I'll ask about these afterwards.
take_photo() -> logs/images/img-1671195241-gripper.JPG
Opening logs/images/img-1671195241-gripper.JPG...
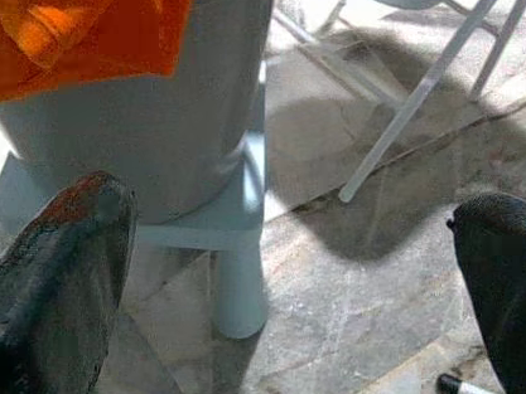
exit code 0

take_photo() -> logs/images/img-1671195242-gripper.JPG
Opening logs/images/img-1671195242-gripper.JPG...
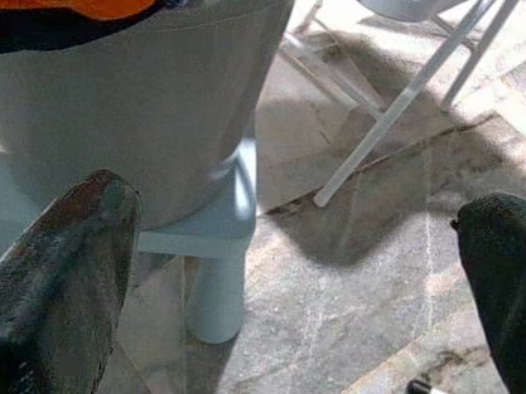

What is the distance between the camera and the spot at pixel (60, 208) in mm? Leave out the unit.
80
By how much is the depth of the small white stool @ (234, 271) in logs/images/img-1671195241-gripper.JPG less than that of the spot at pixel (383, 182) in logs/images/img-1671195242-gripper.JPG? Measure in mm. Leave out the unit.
344
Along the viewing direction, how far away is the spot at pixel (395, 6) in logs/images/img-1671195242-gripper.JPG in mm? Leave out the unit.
624
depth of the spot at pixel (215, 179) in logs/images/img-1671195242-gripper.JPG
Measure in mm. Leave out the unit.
527
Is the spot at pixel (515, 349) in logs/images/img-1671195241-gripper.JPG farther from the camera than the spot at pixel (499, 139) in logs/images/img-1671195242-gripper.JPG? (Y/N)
N
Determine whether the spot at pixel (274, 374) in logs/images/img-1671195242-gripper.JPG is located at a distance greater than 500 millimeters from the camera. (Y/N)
Y
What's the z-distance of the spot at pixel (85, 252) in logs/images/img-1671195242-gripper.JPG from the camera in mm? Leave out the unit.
73
